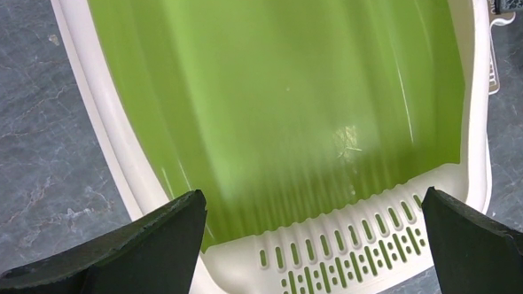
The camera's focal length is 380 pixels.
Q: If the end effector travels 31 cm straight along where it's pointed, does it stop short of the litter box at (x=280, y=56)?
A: no
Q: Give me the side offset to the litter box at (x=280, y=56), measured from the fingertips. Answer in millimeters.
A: Probably 33 mm left.
